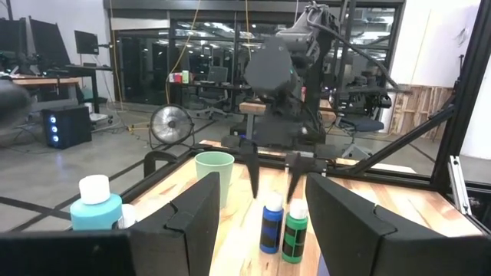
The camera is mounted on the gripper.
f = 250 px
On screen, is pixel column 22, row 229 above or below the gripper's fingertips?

below

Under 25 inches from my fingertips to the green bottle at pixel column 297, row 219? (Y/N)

Y

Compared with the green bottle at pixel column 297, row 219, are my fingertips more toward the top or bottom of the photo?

top

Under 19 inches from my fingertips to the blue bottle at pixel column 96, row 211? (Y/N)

Y

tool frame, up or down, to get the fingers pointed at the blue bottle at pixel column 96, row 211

down

